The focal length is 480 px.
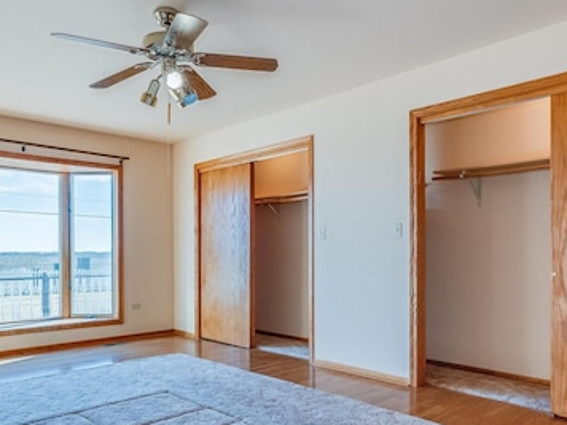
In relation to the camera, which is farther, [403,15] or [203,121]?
[203,121]

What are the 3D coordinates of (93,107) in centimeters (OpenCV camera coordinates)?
(-195, -106, 496)

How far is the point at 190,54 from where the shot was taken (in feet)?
9.61

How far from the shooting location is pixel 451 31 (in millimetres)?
3349

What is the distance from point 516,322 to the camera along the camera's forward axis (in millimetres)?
4141

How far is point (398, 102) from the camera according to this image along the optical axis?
4128 mm

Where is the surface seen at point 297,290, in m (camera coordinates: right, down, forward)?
(0.17, 1.01, 6.01)

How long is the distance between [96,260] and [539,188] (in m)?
5.10

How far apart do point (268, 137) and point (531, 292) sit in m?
2.99

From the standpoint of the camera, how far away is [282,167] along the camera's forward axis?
624 cm

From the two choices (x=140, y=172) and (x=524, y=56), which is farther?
(x=140, y=172)

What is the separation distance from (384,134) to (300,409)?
2402mm

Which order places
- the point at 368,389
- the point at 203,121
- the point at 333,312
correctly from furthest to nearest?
the point at 203,121 → the point at 333,312 → the point at 368,389

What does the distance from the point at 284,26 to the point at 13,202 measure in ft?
13.8

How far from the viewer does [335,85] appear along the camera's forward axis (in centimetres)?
439

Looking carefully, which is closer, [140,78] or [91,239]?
[140,78]

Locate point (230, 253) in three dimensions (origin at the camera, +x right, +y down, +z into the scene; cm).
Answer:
(-65, 52, 575)

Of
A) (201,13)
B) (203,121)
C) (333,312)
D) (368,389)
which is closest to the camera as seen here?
(201,13)

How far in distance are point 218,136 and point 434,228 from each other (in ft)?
9.23

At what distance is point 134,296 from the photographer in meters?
6.17

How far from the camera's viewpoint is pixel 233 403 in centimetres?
324

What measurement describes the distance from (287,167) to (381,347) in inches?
113

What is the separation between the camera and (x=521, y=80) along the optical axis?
11.2 ft
